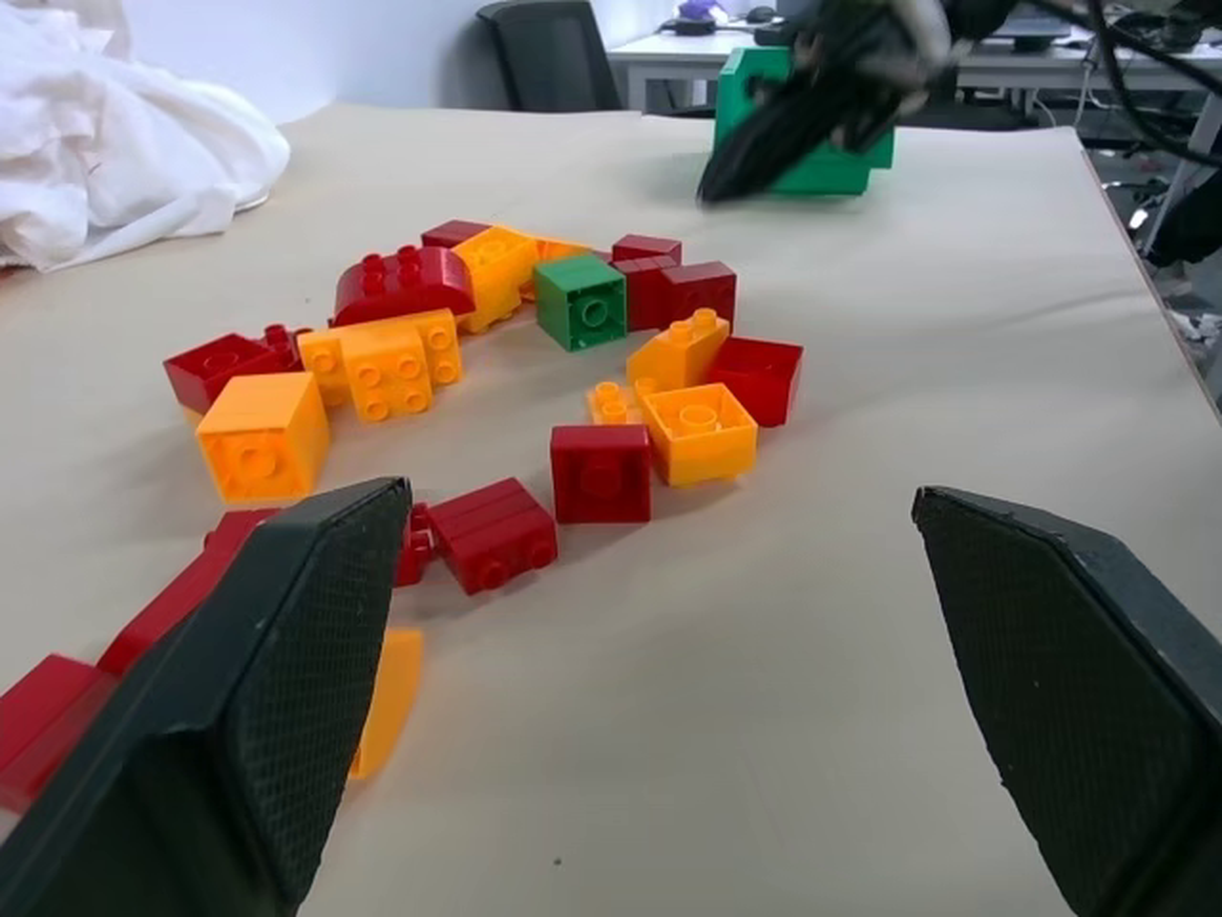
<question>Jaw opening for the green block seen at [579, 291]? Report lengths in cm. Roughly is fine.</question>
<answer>around 4cm</answer>
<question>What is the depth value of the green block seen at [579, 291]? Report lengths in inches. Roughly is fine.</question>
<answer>around 13in</answer>
